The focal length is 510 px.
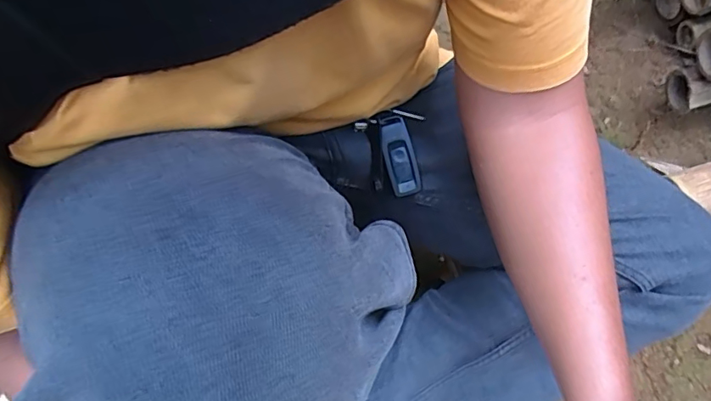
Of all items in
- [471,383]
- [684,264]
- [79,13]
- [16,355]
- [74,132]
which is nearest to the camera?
[79,13]

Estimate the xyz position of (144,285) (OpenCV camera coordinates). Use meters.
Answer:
(-0.066, 0.027, 0.172)

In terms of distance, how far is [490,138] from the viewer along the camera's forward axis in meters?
0.361

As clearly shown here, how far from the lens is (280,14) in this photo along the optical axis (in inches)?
9.44

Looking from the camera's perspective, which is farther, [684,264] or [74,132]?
[684,264]

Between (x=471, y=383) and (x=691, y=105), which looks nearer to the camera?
(x=471, y=383)

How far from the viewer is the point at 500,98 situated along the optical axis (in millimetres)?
351

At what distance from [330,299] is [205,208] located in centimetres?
5.5

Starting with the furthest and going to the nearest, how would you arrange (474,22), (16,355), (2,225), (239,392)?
1. (16,355)
2. (474,22)
3. (2,225)
4. (239,392)

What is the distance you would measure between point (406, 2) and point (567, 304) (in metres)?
0.216

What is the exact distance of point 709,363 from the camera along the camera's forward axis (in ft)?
2.011

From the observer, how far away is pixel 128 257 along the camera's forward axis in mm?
180

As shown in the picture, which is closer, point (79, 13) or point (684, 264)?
point (79, 13)

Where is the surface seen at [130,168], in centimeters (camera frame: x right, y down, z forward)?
(-9.6, -1.3, 23.3)

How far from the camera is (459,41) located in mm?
346

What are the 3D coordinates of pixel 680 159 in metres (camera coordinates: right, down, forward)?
(0.505, -0.064, 0.749)

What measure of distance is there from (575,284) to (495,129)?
0.393 ft

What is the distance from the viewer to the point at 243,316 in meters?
0.168

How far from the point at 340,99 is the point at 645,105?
663mm

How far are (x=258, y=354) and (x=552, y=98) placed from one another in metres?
0.270

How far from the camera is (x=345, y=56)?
0.313 m

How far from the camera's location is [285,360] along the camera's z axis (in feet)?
0.566
